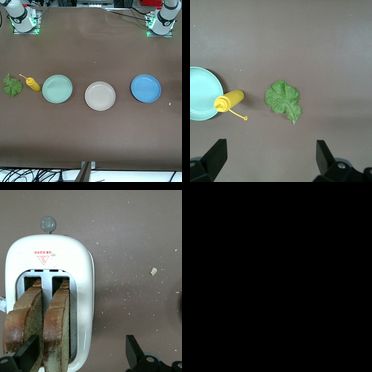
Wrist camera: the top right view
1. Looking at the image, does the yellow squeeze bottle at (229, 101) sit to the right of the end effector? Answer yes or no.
No.
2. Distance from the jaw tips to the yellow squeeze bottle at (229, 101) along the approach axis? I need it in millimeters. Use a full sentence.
The remaining forward travel before the fingers are even with the yellow squeeze bottle at (229, 101) is 267 mm.
